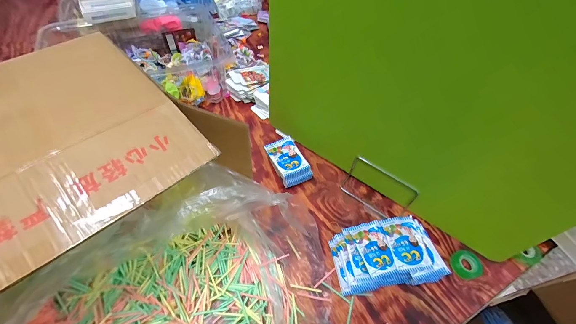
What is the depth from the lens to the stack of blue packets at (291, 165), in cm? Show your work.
Opposite edges: (278, 140), (300, 183)
True size across the line of sight ≈ 11.5 cm
Size in the image = √((300 - 278)² + (183 - 140)²) = 48 px
Focal length ≈ 270 px
Distance = focal length × true size / size in the image = 270 × 11.5 / 48 = 64.7 cm
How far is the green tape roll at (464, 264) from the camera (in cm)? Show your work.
Opposite edges: (450, 265), (482, 265)
True size across the line of sight ≈ 6.4 cm
Size in the image = 482 - 450 = 32 px
Distance = focal length × true size / size in the image = 270 × 6.4 / 32 = 54.0 cm
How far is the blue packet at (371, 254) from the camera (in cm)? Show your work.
Opposite edges: (358, 225), (394, 281)
True size across the line of sight ≈ 12.4 cm
Size in the image = √((394 - 358)² + (281 - 225)²) = 67 px
Distance = focal length × true size / size in the image = 270 × 12.4 / 67 = 50.0 cm
